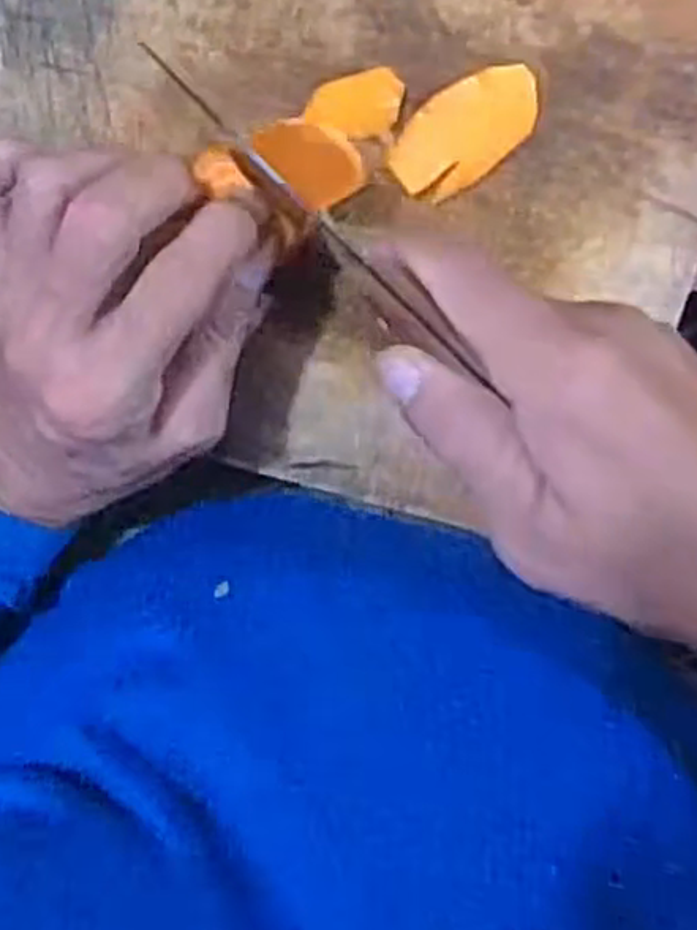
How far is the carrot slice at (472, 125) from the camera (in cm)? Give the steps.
Edges: (399, 185), (533, 72)
True span ≈ 6.5 cm
Apparent span = sqrt((533 - 399)^2 + (185 - 72)^2) = 175 px
Focal length ≈ 1050 px
Distance = focal length * true span / apparent span = 1050 * 6.5 / 175 = 39.0 cm
